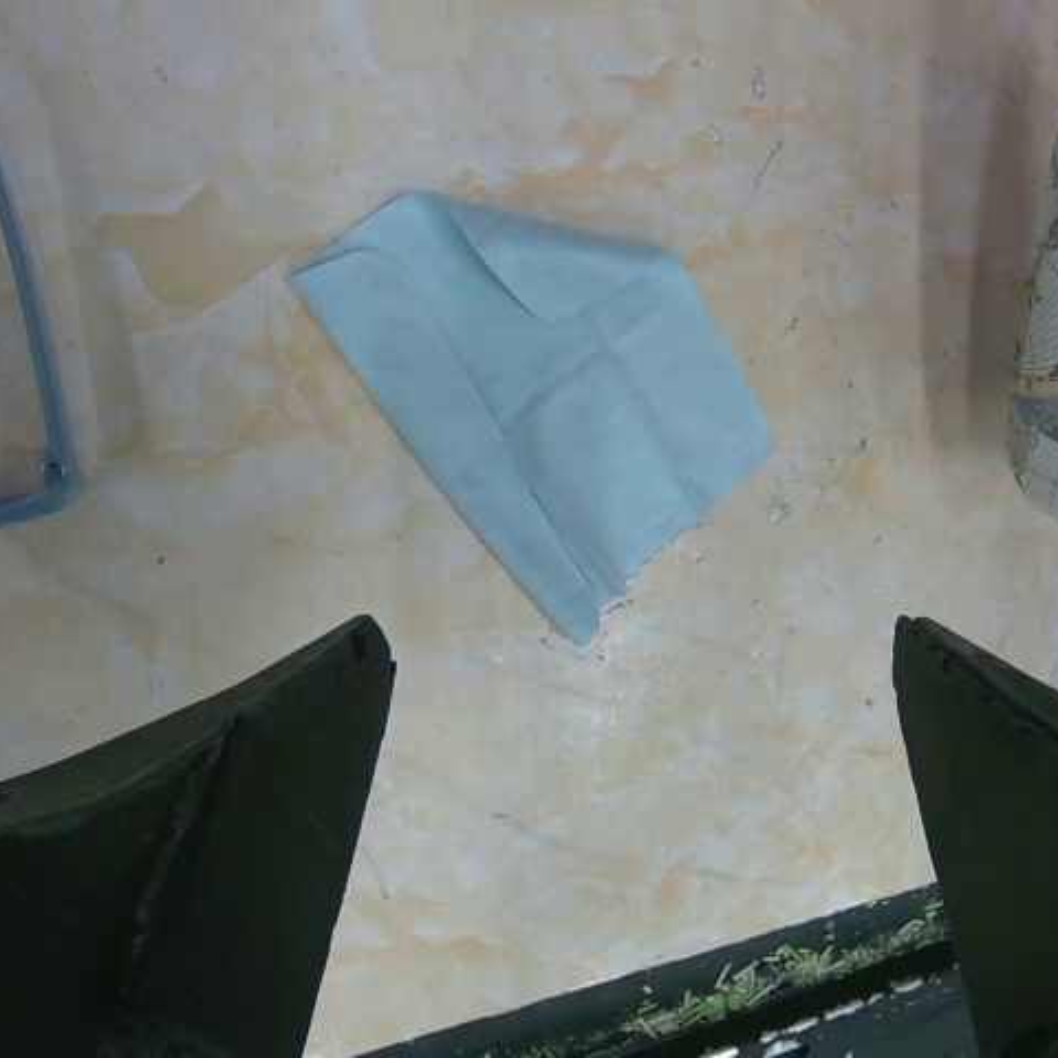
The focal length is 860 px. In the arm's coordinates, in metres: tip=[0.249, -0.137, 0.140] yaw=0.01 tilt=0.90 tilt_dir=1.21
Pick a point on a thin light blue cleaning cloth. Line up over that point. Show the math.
Thin light blue cleaning cloth: pixel (554, 373)
Where the gripper would land: (476, 573)
Gap right in the image: about 0.024 m
Gap up in the image: about 0.062 m
Image right, in the arm's axes = (cos(yaw), sin(yaw)) = (cos(0.01), sin(0.01)) = (1.000, 0.010)
Image up, in the arm's axes = (-sin(yaw), cos(yaw)) = (-0.010, 1.000)
Move = gap right * image right + gap up * image up = 0.024 * (1.000, 0.010) + 0.062 * (-0.010, 1.000) = (0.023, 0.062) m
New position = tip + move = (0.249, -0.137) + (0.023, 0.062) = (0.272, -0.075) m
Length of the move = sqrt(0.023^2 + 0.062^2) = 0.066 m
Lined up before the move (within 0.02 m)? 0.066 >= 0.02, so no
